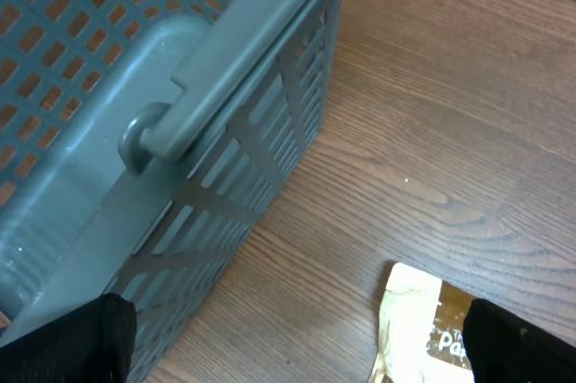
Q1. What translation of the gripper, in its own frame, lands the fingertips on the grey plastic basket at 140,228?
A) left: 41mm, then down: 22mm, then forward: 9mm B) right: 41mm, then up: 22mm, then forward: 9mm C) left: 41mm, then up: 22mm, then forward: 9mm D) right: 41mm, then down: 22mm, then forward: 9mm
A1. C

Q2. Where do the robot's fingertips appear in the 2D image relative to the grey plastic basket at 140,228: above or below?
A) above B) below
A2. B

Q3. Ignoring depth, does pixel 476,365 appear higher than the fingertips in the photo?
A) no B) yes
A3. A

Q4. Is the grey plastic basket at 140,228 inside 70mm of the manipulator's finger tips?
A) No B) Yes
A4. B

